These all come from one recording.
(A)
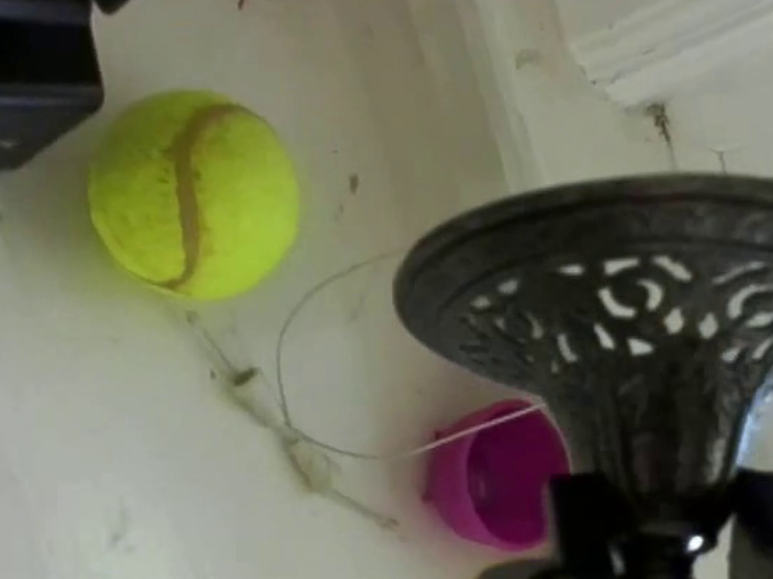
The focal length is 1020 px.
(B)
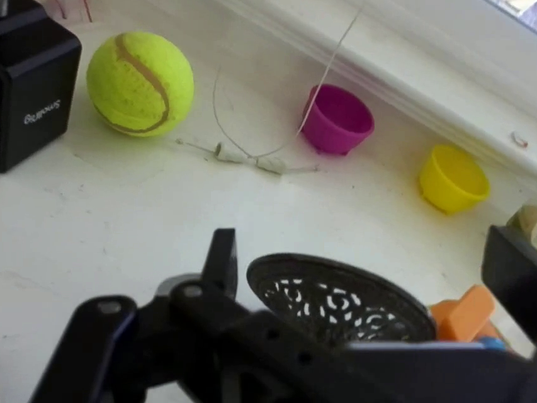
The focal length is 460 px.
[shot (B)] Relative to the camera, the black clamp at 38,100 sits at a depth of 0.229 m.
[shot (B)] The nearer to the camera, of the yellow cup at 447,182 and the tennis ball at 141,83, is the tennis ball.
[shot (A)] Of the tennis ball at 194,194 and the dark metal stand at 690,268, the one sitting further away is the tennis ball.
